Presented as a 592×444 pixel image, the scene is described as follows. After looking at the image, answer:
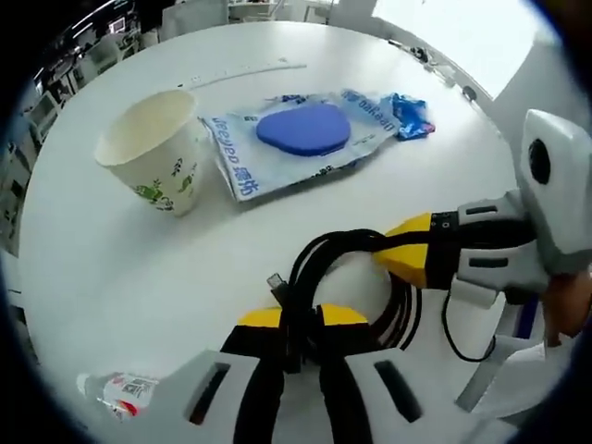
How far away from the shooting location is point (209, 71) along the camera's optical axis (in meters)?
0.236

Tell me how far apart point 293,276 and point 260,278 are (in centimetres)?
2.4

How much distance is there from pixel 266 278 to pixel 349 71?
1.363 feet

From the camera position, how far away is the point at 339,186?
0.180 metres

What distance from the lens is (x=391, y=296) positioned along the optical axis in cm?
13.7

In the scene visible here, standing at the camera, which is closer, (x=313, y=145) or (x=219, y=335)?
(x=219, y=335)

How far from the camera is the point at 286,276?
0.456 feet

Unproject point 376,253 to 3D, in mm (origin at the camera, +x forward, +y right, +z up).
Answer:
(140, 56, -26)

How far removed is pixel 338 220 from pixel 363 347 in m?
0.116

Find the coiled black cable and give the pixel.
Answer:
[347, 248]

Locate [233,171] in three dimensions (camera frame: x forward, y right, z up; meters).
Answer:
(0.145, -0.054, 0.038)

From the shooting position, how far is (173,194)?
0.111m

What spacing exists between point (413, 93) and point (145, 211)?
56.8cm

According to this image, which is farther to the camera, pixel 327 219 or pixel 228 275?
pixel 327 219

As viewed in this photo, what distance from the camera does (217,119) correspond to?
0.513 feet

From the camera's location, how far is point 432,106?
354 millimetres

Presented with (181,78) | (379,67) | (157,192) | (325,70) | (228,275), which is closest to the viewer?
(157,192)

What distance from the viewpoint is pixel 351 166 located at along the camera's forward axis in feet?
0.623
